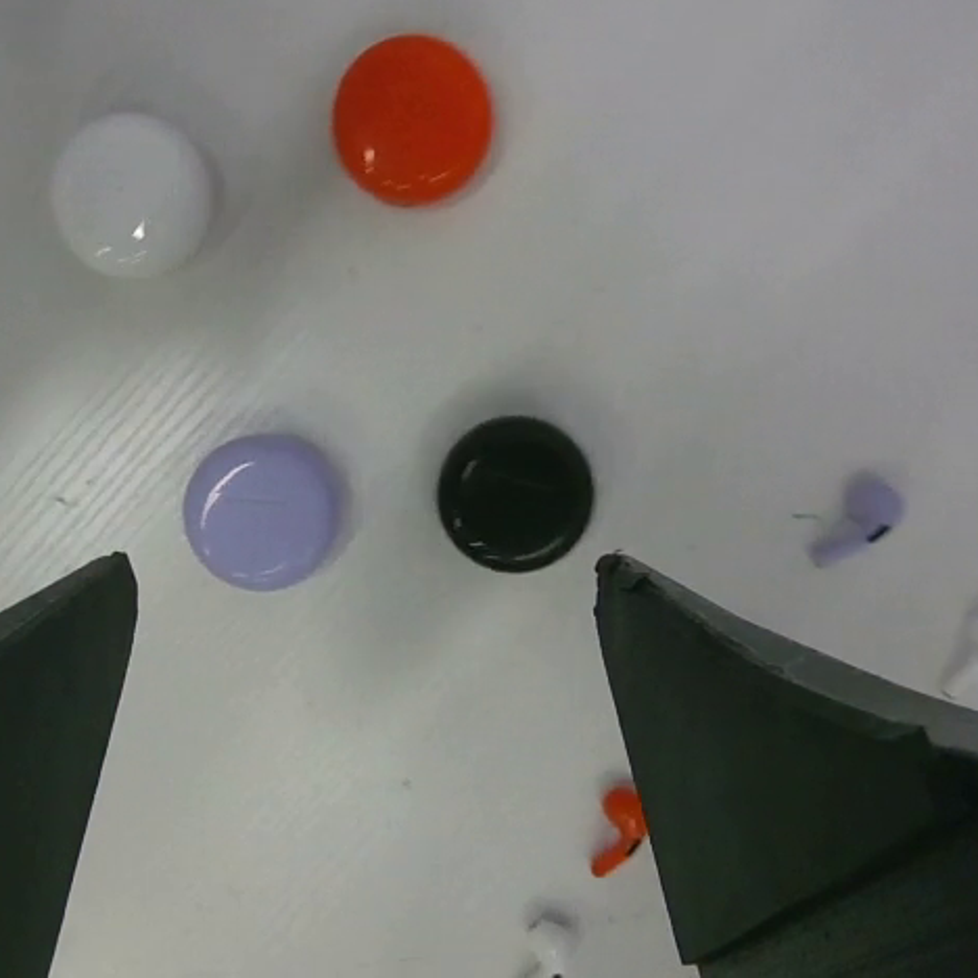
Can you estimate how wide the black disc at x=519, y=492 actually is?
Roughly 1.8in.
